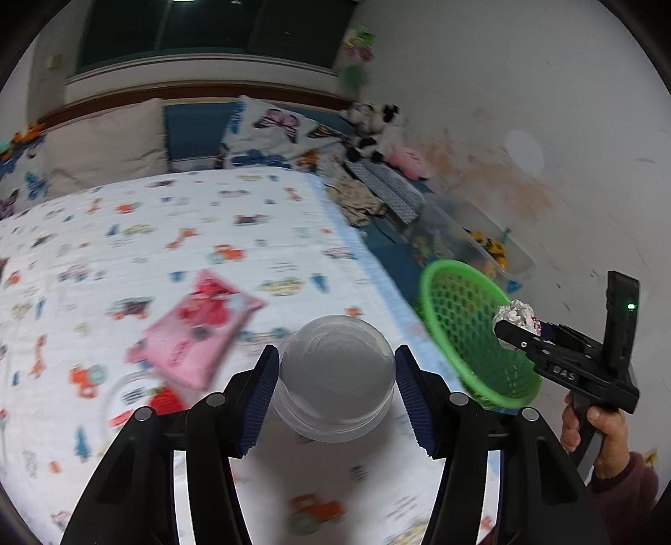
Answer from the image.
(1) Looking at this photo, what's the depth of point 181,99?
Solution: 880 millimeters
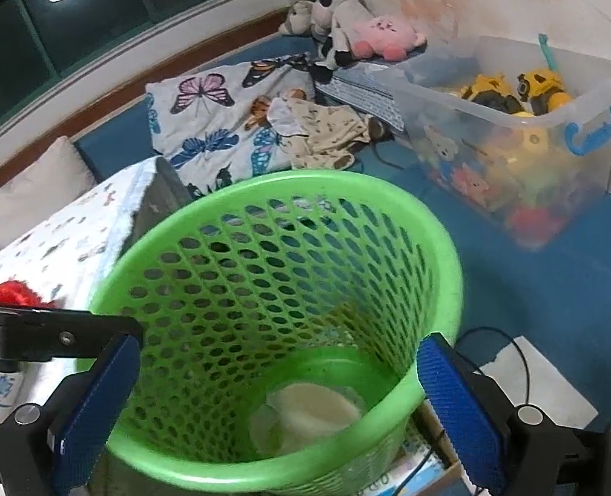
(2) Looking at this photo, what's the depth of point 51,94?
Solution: 1604 millimeters
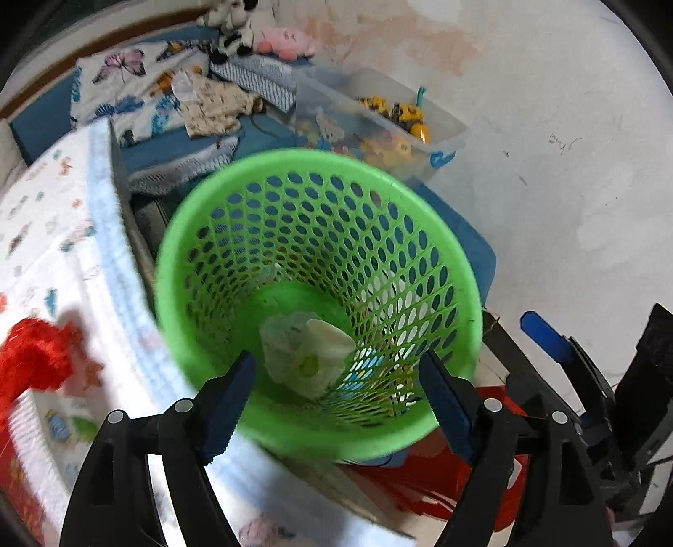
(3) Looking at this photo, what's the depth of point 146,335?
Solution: 137 millimeters
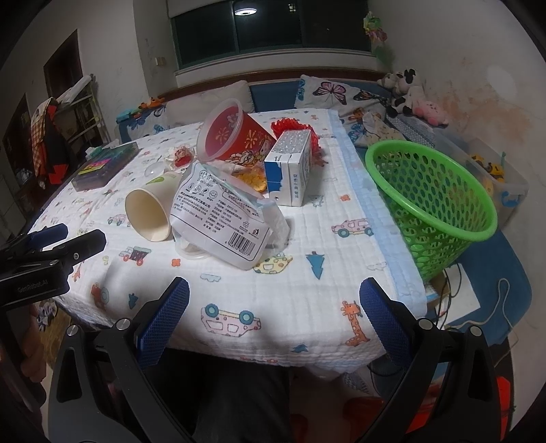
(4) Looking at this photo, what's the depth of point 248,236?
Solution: 199 millimeters
